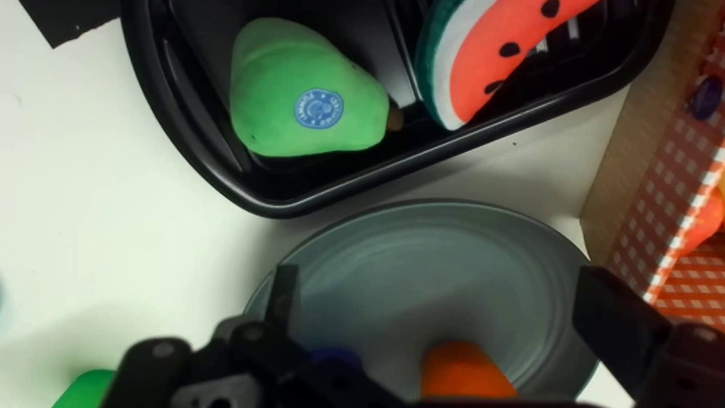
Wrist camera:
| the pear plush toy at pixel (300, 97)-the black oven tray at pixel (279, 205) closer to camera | The pear plush toy |
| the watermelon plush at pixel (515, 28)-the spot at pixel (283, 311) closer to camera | The spot at pixel (283, 311) |
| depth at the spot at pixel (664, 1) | 25.0 centimeters |
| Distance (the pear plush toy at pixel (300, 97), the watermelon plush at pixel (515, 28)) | 9.6 centimeters |
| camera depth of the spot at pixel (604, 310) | 14.3 centimeters |
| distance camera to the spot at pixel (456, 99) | 25.0 centimeters |
